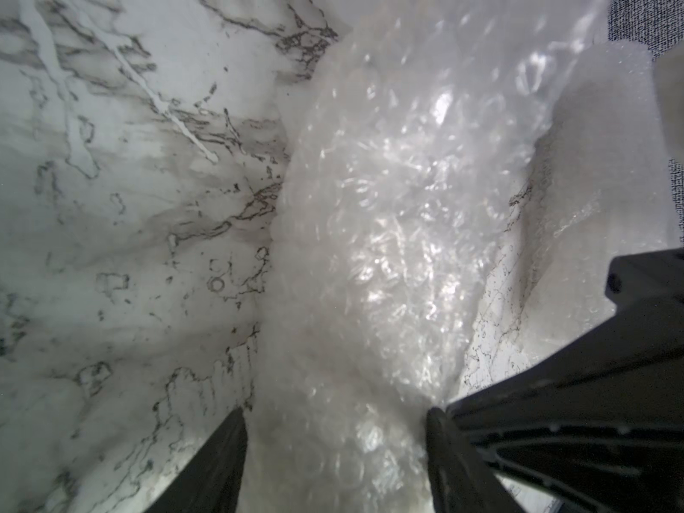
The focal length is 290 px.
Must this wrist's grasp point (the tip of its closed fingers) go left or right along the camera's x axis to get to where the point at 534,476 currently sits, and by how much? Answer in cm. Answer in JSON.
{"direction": "right", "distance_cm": 6.7}

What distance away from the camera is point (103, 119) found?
0.270 ft

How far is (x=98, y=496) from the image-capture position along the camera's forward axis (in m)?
0.082

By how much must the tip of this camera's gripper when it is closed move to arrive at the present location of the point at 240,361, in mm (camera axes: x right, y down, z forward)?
(-34, -13, 14)

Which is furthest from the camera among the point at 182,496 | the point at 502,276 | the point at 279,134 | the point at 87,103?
the point at 502,276

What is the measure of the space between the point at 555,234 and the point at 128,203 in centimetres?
31.4

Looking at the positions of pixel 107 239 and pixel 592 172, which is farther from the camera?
pixel 592 172

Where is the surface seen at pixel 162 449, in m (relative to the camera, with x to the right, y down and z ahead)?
(-0.061, 0.061, 0.092)

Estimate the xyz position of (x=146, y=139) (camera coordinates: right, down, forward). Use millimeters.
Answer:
(-63, -36, 89)

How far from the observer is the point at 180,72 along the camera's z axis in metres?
0.095

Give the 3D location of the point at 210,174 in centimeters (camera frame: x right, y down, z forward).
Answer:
(-4.8, -2.8, 10.1)

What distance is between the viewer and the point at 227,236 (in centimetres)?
10.5

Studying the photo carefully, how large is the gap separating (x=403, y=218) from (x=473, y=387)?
18.8 centimetres

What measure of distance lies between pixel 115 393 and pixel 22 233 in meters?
0.050

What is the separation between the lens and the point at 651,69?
0.265 metres

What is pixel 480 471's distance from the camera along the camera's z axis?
0.228 ft

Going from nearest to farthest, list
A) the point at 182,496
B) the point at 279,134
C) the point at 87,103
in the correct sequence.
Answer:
the point at 182,496
the point at 87,103
the point at 279,134

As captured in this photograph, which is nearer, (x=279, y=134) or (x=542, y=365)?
(x=542, y=365)

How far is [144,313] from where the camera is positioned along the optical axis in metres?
0.089

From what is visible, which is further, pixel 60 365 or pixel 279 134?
pixel 279 134

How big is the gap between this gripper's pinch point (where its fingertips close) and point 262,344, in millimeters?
34

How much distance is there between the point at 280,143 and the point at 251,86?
22 mm

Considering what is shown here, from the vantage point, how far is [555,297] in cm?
25.3

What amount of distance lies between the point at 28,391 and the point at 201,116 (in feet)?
0.304

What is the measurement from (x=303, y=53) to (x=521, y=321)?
0.870 ft

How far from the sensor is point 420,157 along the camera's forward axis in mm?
80

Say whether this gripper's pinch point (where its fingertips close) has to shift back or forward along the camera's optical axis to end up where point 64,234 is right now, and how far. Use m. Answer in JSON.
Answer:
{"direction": "back", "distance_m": 0.018}
